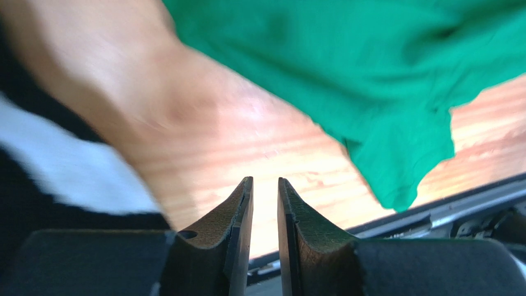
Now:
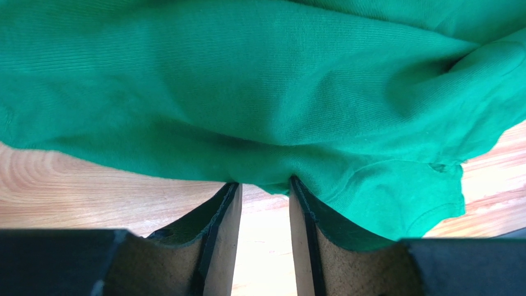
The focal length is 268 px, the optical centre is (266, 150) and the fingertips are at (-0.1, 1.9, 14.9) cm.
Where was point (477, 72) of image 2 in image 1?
[460, 41]
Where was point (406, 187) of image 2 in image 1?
[411, 129]
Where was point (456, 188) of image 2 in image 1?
[447, 132]
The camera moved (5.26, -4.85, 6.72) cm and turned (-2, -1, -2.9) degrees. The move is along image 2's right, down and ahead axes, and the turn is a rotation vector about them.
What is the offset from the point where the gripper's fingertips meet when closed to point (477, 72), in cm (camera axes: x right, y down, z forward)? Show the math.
In image 1: (460, 41)
Lens distortion: small
Without the rotation = (460, 41) rotated by (2, 1, 2.9) degrees = (476, 39)
Parallax in y = 39 - 72 = -33 px
Pixels from centre = 39 - 150 = -111 px
Depth = (focal length * move down - pixels from centre * move ahead) / parallax = (268 * (-4.85) - (-111) * 6.72) / (-33) = (-1299.8 - (-745.92)) / (-33) = -553.88 / (-33) = 16.8 cm
Right of the camera: about 13.4 cm
Down from the camera: about -4.9 cm
From the fingertips = (right, down, depth) - fingertips = (13.4, -4.9, 16.8) - (-0.1, 1.9, 14.9) = (13.5, -6.8, 1.9) cm
Is that point where the fingertips would close? no
